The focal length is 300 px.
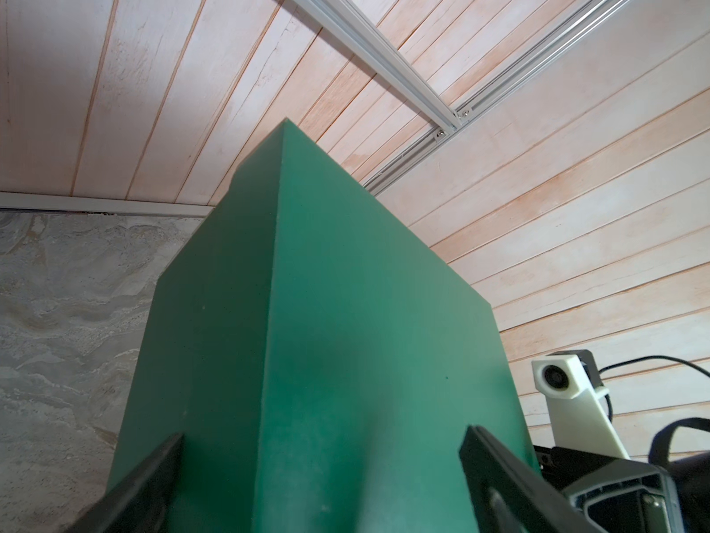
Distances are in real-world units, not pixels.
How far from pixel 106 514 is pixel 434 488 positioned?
0.310ft

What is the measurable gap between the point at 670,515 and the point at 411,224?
65.5 cm

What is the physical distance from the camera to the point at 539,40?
597 mm

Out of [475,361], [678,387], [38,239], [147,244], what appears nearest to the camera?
[475,361]

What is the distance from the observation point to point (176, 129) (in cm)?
38.6

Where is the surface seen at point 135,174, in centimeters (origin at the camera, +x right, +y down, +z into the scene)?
(-32.2, -12.6, 41.0)

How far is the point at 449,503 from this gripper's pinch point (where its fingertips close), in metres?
0.05

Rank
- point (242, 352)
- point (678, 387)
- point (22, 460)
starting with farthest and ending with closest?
point (678, 387) → point (22, 460) → point (242, 352)

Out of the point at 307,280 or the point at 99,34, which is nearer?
the point at 307,280

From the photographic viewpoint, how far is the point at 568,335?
26.39 inches

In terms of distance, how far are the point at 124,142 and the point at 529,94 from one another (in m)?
0.73

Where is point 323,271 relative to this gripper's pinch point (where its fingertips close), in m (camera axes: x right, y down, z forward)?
(-0.002, -0.050, 0.007)

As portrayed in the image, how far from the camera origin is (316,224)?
0.11 meters

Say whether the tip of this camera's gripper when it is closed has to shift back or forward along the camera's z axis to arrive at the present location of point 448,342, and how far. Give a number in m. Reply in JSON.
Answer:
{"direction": "forward", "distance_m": 0.070}

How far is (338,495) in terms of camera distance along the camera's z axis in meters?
0.07

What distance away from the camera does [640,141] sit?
582 millimetres

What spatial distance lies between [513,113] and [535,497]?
2.457 ft

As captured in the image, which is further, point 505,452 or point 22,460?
point 22,460

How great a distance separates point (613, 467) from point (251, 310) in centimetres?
27.5

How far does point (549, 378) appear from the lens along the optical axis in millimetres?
282

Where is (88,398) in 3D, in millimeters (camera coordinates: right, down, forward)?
(-304, 140, 310)

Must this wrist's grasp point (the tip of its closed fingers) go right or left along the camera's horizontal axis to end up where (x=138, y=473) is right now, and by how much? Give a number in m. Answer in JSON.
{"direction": "left", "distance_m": 0.045}

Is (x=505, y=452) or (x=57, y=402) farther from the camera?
(x=57, y=402)

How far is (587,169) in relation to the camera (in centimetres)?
62.0

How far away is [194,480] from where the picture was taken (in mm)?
72

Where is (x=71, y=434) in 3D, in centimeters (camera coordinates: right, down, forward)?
(-30.3, 16.8, 28.8)

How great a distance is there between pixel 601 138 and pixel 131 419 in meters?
0.79
